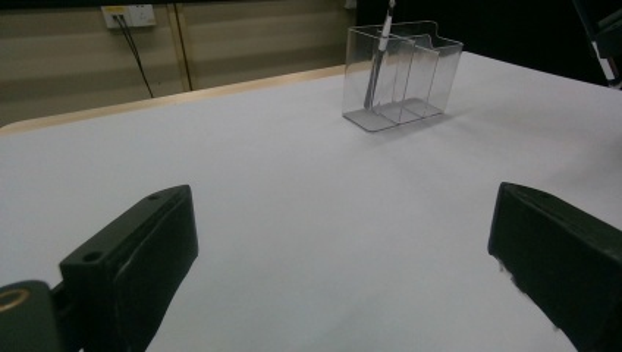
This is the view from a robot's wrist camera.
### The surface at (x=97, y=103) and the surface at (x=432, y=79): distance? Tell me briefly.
About 1.347 m apart.

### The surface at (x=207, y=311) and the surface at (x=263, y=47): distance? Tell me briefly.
About 1.566 m apart.

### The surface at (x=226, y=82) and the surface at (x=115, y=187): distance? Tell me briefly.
About 1.385 m apart.

